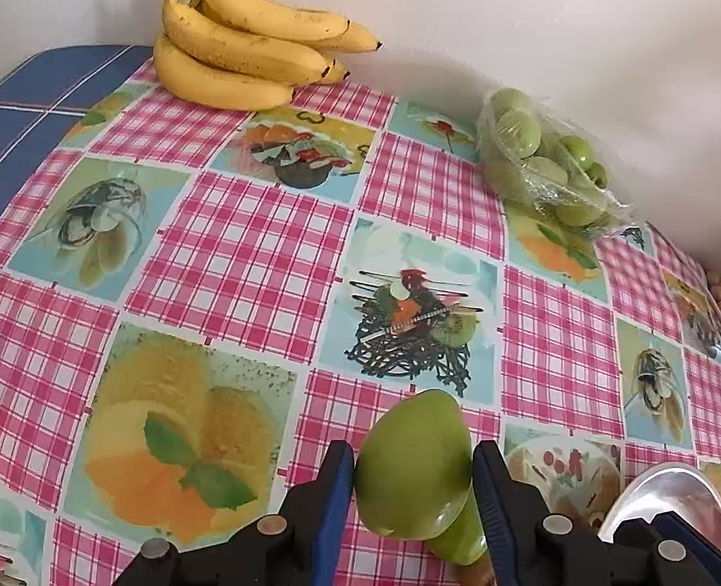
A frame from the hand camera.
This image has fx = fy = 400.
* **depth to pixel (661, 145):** 35.8 centimetres.
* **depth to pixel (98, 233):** 23.4 centimetres.
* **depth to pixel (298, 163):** 30.5 centimetres.
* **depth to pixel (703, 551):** 8.9 centimetres.
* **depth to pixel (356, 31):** 33.0 centimetres.
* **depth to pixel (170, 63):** 30.1 centimetres.
